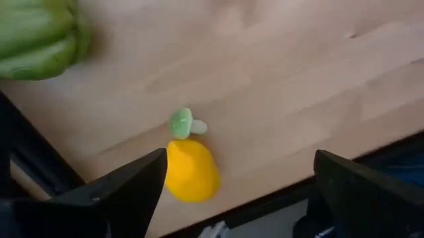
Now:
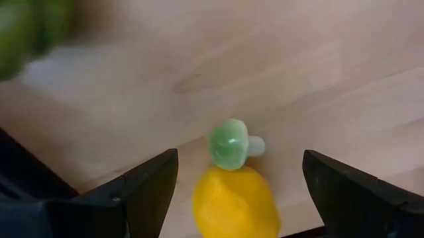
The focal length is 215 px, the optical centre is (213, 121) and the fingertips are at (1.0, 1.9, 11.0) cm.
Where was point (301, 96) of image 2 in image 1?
[228, 93]
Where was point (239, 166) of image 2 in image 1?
[187, 135]
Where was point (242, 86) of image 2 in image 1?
[190, 86]
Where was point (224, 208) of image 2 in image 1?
[179, 161]
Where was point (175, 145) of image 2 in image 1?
[146, 128]
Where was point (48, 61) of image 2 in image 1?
[66, 75]
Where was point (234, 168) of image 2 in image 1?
[184, 138]
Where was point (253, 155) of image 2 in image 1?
[197, 132]
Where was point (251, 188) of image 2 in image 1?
[196, 152]
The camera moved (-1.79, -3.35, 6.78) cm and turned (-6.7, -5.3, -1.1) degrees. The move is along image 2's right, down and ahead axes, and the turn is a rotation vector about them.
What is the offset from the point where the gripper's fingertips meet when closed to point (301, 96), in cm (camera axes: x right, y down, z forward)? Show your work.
Same point in image 1: (228, 93)
Lens distortion: small
Corrected for the turn = (228, 93) rotated by (6.7, 5.3, 1.1) degrees = (250, 67)
Shift in x = 250 - 301 = -51 px
Pixels from centre = 250 - 213 = 37 px
Depth = (focal length · move right - pixels from centre · move ahead) / shift = (215 · (-1.79) - 37 · 6.78) / (-51) = (-384.85 - 250.86) / (-51) = -635.71 / (-51) = 12.5 cm
Right of the camera = (x - centre x) · depth / focal length = (301 - 213) · 12.5 / 215 = 5.1 cm
Down from the camera = (y - centre y) · depth / focal length = (96 - 121) · 12.5 / 215 = -1.5 cm
Offset = (right, down, depth) - fingertips = (5.1, -1.5, 12.5) - (1.0, 1.9, 11.0) = (4.1, -3.4, 1.5) cm
Between the fingers? no
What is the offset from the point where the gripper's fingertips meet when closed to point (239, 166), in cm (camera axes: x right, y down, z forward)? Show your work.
Same point in image 1: (187, 135)
Lens distortion: small
Corrected for the turn = (187, 135) rotated by (6.7, 5.3, 1.1) degrees = (207, 109)
Shift in y = 109 - 166 = -57 px
Pixels from centre = 109 - 121 = -12 px
Depth = (focal length · move down - pixels from centre · move ahead) / shift = (215 · (-3.35) - (-12) · 6.78) / (-57) = (-720.25 - (-81.36)) / (-57) = -638.89 / (-57) = 11.2 cm
Right of the camera = (x - centre x) · depth / focal length = (239 - 213) · 11.2 / 215 = 1.4 cm
Down from the camera = (y - centre y) · depth / focal length = (166 - 121) · 11.2 / 215 = 2.3 cm
Offset = (right, down, depth) - fingertips = (1.4, 2.3, 11.2) - (1.0, 1.9, 11.0) = (0.4, 0.4, 0.2) cm
Between the fingers? yes
